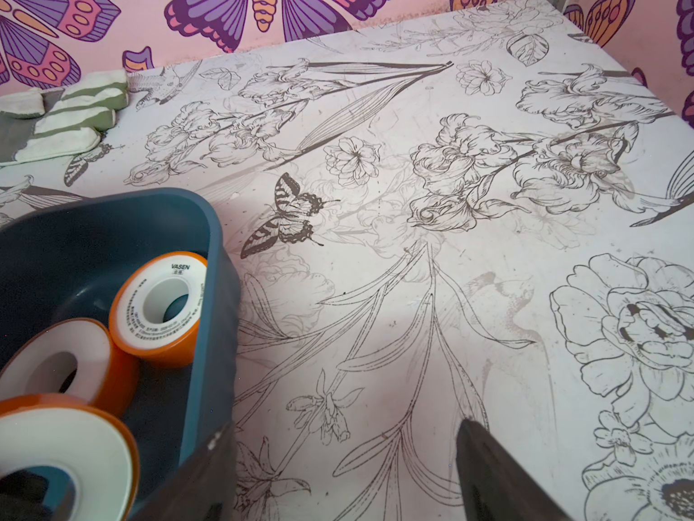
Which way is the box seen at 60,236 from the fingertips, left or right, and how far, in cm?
Left by 19.8 centimetres
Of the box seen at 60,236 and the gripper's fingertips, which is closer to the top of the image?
The box seen at 60,236
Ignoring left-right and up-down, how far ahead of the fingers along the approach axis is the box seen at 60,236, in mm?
Around 131 millimetres
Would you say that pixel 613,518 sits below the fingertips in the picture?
Yes
